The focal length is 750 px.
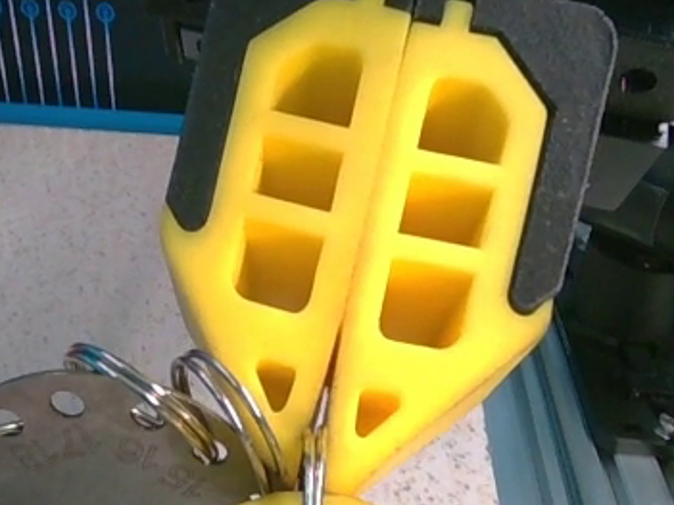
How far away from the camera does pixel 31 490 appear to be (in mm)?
106

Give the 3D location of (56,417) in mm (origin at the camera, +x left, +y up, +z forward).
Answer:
(40, -24, 105)

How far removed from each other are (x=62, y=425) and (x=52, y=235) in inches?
17.94

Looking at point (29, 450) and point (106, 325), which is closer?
point (29, 450)

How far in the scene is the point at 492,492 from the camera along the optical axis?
0.360m

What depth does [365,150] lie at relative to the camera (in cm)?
9.4

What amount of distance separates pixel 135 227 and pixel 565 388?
0.315 meters

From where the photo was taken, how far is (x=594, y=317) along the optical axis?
0.436 m

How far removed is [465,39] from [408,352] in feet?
0.131

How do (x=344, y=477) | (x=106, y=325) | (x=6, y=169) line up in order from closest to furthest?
(x=344, y=477)
(x=106, y=325)
(x=6, y=169)

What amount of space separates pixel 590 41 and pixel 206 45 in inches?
1.94

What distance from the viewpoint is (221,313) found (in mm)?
95

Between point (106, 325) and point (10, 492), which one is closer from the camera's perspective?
point (10, 492)

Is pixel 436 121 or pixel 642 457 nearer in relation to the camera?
pixel 436 121

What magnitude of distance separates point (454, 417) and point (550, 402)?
33.7 cm

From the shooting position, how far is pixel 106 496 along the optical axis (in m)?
0.106

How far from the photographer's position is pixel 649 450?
0.386 metres

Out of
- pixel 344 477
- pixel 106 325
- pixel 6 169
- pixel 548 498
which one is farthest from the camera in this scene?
pixel 6 169

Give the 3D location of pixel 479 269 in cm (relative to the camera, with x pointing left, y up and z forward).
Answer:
(-1.8, -0.2, 9.4)

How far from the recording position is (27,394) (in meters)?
0.105

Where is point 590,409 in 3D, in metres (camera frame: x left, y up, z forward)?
(-0.134, -0.084, 0.401)

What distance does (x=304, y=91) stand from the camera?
0.334 ft

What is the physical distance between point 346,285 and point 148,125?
665mm
